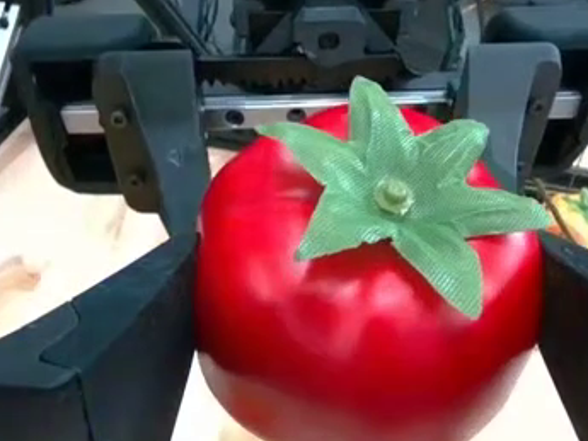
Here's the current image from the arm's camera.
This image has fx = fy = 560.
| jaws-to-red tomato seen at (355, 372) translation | left 0.6cm, down 0.0cm and back 3.1cm |
